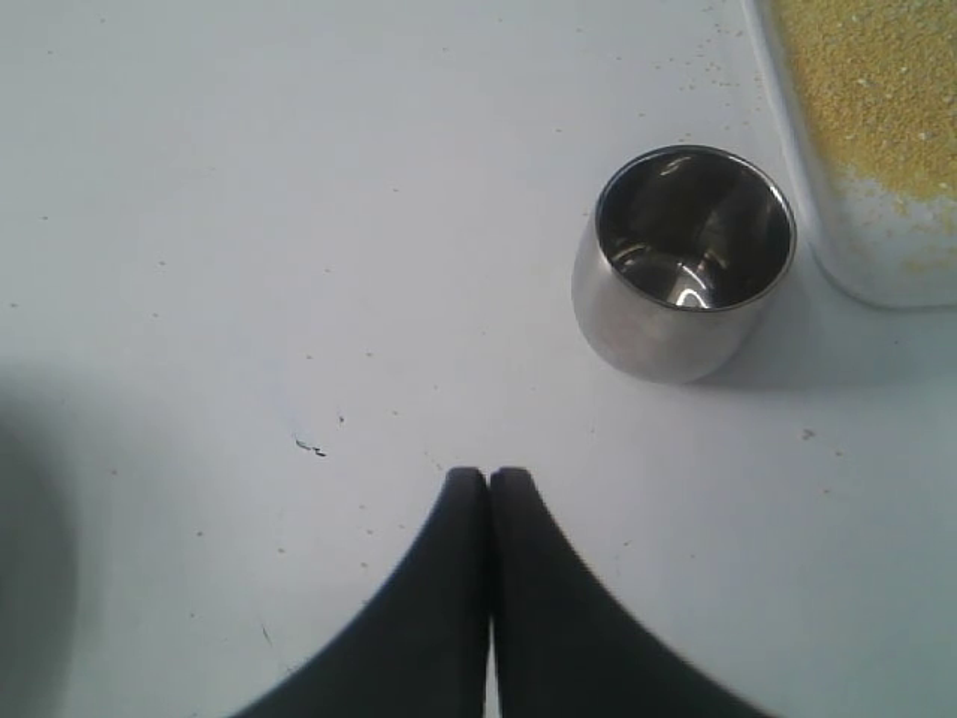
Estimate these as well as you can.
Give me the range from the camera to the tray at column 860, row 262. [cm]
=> 33 centimetres
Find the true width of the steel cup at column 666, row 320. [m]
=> 0.06 metres
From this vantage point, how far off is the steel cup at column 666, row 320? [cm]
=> 25 centimetres
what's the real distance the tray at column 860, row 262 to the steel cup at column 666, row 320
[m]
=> 0.14 metres
